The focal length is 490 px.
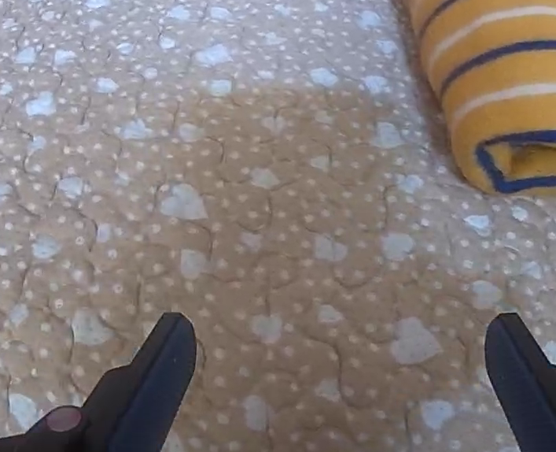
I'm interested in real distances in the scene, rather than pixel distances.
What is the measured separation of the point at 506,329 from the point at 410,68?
7.11 inches

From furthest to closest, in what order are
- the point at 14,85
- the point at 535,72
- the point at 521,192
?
the point at 14,85 > the point at 521,192 > the point at 535,72

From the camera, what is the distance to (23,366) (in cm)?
15.0

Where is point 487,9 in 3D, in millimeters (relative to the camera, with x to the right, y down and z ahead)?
(93, -97, 188)

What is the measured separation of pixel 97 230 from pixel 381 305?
112 mm

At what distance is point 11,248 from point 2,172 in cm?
4.3

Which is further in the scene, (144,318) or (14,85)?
(14,85)

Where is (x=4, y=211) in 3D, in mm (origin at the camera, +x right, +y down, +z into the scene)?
(-117, -4, 182)

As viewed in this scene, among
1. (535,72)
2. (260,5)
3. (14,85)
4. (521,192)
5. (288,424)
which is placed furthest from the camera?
(260,5)

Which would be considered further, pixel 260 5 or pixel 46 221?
pixel 260 5

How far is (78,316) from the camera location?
16.0 centimetres

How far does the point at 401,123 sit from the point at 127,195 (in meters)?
0.128

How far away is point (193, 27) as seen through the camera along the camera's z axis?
25.4cm

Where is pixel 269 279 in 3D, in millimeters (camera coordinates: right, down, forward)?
(-3, 20, 177)

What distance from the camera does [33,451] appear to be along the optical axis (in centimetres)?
7.0

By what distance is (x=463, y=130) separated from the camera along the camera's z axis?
0.189 metres

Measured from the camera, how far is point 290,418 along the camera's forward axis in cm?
15.1

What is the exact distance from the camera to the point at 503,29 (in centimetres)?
18.2

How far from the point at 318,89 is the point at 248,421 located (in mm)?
156

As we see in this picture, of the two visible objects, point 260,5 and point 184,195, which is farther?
point 260,5

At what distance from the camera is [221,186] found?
0.197 metres

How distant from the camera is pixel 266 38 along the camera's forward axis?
0.251 metres

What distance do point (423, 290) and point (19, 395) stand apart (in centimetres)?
15.3
